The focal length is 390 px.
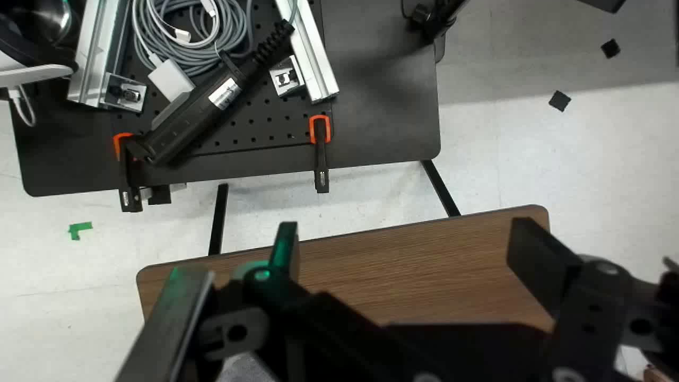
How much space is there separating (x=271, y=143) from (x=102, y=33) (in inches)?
9.88

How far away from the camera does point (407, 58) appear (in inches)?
21.83

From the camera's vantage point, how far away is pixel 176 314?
0.096m

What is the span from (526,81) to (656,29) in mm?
442

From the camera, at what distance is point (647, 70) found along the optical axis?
1.258 metres

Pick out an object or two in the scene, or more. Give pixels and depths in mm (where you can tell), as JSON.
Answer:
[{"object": "black table", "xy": [382, 122], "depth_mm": 563}, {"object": "brown tabletop", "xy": [403, 276], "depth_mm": 582}, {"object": "towel", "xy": [245, 369]}]

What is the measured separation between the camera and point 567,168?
1.290 meters

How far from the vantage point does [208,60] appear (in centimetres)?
52.7

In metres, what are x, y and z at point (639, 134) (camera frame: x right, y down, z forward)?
(0.987, -0.192, 1.286)

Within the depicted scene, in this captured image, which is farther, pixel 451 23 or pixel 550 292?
pixel 451 23

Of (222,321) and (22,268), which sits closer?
(222,321)

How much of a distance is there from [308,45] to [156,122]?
224mm

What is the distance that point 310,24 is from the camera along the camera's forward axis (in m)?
0.513

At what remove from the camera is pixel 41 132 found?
54.7 centimetres

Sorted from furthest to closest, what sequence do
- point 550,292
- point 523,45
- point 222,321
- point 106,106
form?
1. point 523,45
2. point 106,106
3. point 550,292
4. point 222,321

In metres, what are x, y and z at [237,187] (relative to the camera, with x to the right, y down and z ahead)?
(-0.333, -0.017, 1.260)

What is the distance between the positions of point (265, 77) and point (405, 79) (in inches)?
7.78

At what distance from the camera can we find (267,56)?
0.513m
